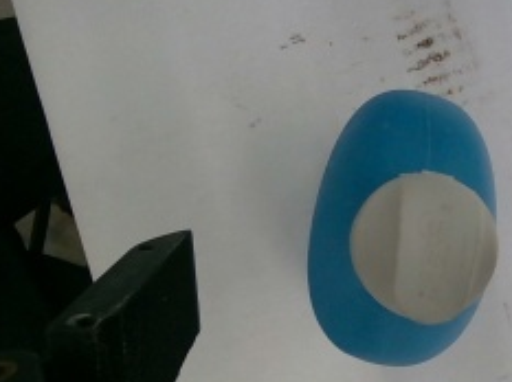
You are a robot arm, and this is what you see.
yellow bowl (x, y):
Can't see any yellow bowl
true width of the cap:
31 millimeters
